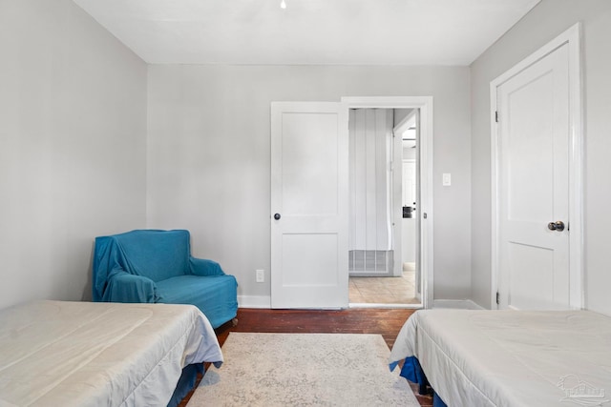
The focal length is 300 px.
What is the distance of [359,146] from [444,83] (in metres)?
1.56

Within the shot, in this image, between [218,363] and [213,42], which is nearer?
[218,363]

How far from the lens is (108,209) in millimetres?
2475

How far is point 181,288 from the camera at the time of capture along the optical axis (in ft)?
7.37

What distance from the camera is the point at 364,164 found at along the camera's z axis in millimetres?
4418

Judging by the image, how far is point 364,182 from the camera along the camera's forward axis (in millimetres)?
4410

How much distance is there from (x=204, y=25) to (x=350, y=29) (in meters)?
1.14

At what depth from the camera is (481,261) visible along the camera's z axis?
110 inches

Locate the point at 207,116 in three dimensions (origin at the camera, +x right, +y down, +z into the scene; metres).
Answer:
(-0.97, -0.87, 3.03)

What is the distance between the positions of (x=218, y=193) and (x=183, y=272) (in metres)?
0.81

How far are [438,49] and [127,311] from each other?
10.0 ft

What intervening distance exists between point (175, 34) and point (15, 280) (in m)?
2.06

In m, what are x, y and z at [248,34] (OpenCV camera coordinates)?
(-0.46, -1.38, 2.48)

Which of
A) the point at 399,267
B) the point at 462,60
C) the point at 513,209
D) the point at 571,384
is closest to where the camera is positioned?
the point at 571,384

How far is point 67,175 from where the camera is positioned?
205 cm

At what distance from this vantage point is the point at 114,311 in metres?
1.53

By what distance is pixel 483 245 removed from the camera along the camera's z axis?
109 inches

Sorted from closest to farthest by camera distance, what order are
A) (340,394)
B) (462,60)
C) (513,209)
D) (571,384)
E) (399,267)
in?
(571,384) → (340,394) → (513,209) → (462,60) → (399,267)

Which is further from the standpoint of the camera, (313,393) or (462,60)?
(462,60)

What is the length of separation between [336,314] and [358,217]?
182 centimetres

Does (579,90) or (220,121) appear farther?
(220,121)

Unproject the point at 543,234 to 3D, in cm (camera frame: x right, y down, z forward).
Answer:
(158, 21, 202)

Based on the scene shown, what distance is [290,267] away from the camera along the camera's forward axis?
300 cm
